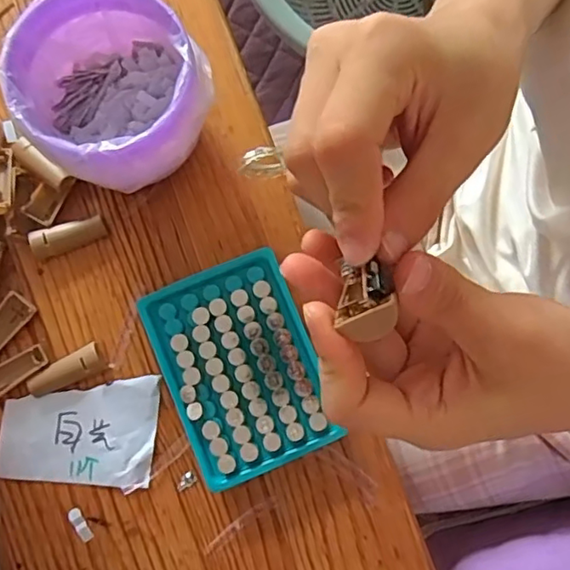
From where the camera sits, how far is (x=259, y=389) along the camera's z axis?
36.9cm

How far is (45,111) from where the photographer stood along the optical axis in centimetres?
37.4

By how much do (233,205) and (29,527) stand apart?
247 millimetres

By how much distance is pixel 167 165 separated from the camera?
1.161 feet

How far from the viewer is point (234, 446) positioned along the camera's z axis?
36.2 centimetres

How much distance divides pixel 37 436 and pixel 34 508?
0.04 metres

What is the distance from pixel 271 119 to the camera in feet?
1.77

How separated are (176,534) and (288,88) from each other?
389 millimetres

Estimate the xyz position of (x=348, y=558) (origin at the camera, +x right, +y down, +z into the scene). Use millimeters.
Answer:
(41, 176, 372)

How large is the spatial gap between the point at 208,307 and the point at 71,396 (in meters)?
0.11

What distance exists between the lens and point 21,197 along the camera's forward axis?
39.0 centimetres

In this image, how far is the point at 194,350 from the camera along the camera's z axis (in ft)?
1.22

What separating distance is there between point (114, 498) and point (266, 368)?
0.424ft

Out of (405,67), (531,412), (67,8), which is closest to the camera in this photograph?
(405,67)

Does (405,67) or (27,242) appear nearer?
(405,67)

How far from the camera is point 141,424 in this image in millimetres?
378

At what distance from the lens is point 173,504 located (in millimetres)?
373

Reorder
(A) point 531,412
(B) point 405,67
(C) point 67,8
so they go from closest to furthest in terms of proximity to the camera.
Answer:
(B) point 405,67
(A) point 531,412
(C) point 67,8

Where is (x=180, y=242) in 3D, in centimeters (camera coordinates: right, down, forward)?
(-7.3, -3.0, 40.5)

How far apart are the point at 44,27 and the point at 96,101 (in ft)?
0.18

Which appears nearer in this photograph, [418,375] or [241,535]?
[418,375]

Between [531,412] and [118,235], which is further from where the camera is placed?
[118,235]

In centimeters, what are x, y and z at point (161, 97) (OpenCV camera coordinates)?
(-8.0, -12.2, 37.6)
